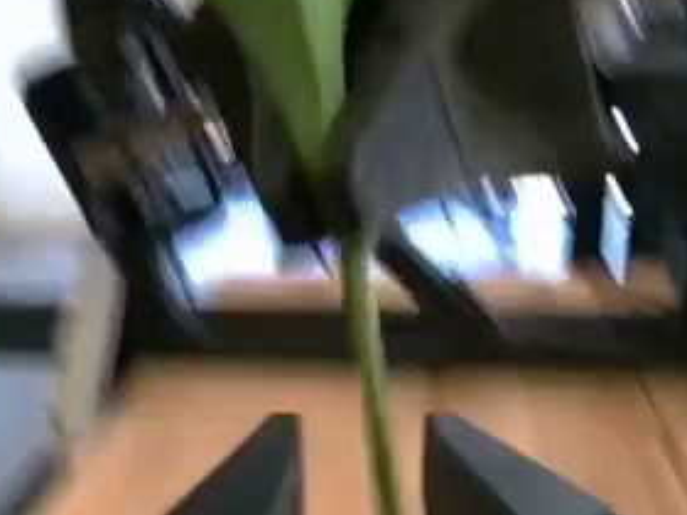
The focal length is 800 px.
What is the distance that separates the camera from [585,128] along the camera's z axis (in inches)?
6.45

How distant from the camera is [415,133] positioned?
0.143 m

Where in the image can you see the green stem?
(379,457)

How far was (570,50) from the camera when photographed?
0.528ft

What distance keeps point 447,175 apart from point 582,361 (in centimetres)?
37.1

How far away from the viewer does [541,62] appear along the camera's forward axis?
0.161m

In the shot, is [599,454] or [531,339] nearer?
[599,454]

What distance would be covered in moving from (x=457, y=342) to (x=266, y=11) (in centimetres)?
40.5

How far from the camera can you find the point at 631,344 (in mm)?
491

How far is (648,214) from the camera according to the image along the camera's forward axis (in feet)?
1.583

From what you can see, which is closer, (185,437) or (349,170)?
(349,170)

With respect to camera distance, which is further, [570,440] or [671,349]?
[671,349]

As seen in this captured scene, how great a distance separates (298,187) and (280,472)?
0.051 meters

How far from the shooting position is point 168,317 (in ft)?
1.664

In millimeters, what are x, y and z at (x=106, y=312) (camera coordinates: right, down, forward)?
(-139, 33, 460)

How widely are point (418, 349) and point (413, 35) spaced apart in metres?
0.372

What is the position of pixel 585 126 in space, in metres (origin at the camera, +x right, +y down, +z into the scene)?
(0.048, -0.026, 0.164)

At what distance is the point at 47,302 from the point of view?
0.594 m
